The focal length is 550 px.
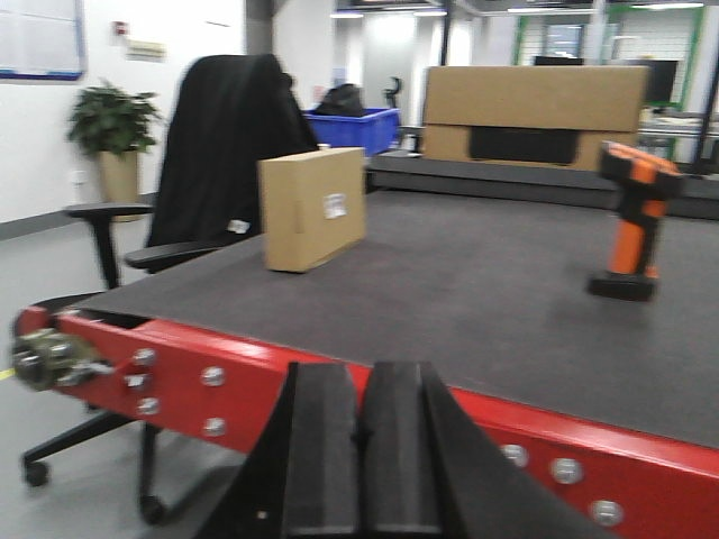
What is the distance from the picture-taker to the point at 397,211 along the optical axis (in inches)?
44.23

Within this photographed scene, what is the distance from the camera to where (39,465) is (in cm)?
148.3

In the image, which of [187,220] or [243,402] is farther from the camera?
[187,220]

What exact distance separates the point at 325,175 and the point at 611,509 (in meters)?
0.557

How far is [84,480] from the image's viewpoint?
1498mm

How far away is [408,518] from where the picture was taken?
0.264 ft

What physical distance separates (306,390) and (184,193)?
1695mm

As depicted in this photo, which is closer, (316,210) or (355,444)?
(355,444)

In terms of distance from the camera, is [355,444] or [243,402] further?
[243,402]

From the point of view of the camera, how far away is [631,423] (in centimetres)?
43.2

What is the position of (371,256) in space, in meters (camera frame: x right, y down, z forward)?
(0.019, 0.004, 0.839)

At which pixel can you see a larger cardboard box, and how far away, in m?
(534, 112), 1.325 m

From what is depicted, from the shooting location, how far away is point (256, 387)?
50.3 cm

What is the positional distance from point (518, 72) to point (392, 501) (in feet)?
4.582

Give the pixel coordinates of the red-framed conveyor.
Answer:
(351, 320)

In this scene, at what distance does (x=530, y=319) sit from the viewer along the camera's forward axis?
0.617 m

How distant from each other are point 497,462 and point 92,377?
22.29 inches

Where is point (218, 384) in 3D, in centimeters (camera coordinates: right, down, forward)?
(-13.1, 12.2, 52.2)

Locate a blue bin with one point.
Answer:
[351, 126]

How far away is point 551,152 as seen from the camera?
133.0 cm

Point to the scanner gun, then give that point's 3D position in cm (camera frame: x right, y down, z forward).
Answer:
[631, 220], at (33.1, -4.1, 67.9)

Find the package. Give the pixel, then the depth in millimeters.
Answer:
(312, 209), 780 millimeters
